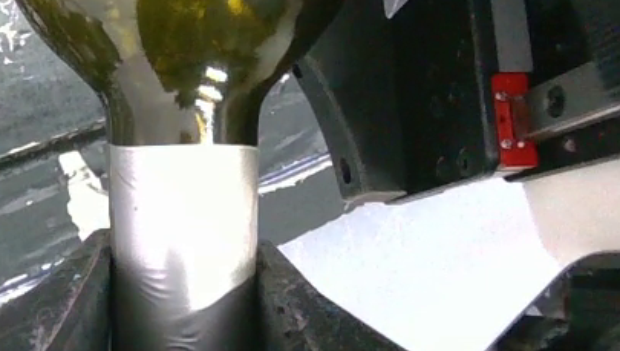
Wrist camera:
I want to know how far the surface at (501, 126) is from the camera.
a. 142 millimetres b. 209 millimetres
a.

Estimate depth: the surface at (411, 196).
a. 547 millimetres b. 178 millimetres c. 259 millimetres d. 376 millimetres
b.

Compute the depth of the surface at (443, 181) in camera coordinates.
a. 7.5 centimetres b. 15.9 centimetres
b.

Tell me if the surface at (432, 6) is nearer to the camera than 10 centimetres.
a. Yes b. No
b.

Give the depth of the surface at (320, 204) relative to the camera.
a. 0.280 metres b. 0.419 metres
b.

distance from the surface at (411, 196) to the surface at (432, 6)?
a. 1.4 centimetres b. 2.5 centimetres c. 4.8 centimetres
c.

